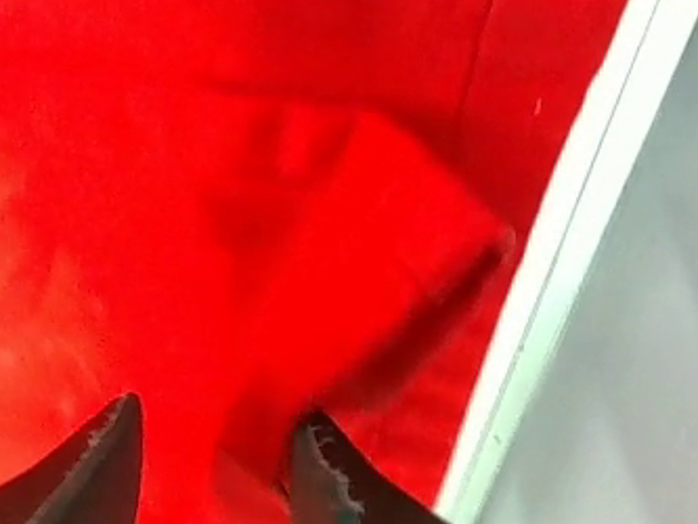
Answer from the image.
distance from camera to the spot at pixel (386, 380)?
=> 16.1 cm
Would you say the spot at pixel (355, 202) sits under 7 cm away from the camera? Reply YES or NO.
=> NO
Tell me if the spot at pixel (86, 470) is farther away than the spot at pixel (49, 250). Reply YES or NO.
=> NO
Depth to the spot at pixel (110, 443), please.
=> 11.2 cm
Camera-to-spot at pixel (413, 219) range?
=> 14.8 cm
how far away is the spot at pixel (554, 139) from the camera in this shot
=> 15.0 cm
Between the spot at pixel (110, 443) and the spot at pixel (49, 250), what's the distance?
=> 6.4 cm
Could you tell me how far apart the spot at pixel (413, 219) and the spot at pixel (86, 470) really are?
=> 7.4 cm
